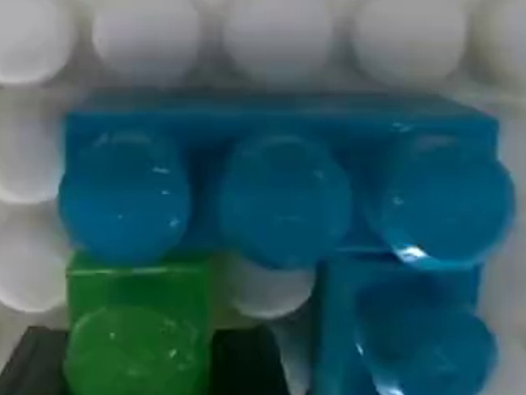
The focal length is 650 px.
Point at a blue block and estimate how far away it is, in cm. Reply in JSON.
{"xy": [283, 179], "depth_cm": 13.0}
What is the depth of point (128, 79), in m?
0.162
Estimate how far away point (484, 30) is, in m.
0.157
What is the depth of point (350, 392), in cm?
15.5
